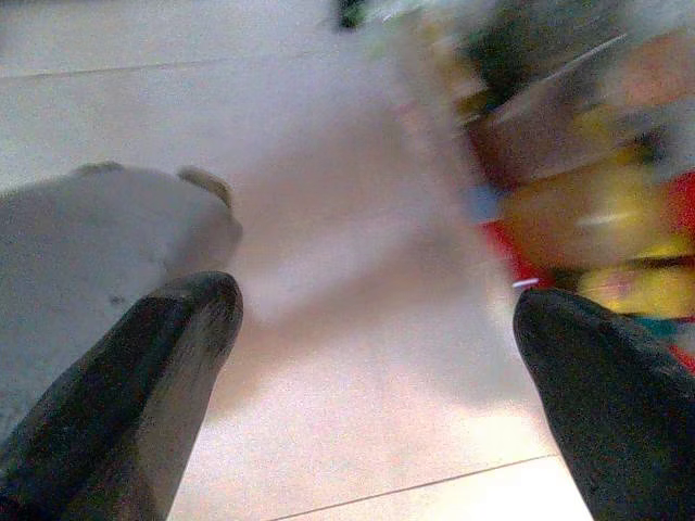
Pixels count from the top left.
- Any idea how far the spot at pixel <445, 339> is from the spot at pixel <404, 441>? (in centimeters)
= 14.6
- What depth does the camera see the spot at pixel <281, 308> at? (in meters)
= 0.557
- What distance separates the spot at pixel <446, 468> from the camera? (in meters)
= 0.586
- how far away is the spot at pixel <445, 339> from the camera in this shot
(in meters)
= 0.581
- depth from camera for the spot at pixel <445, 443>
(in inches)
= 23.0
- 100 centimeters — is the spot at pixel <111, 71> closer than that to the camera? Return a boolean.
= True
